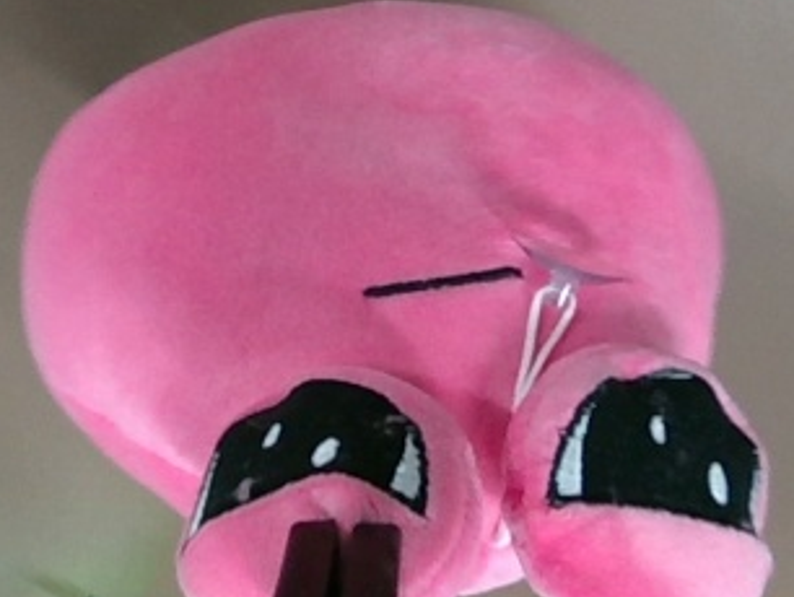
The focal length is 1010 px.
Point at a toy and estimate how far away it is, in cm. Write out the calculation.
Position in the image: (372, 260)
Edges: (27, 290), (710, 346)
Size in the image = √((710 − 27)² + (346 − 290)²) = 685 px
Real size ≈ 16.0 cm
Depth = focal length × real size ÷ size in the image = 1010 × 16.0 ÷ 685 = 23.6 cm
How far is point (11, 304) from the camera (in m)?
0.603
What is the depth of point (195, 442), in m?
0.209
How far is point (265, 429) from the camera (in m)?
0.178
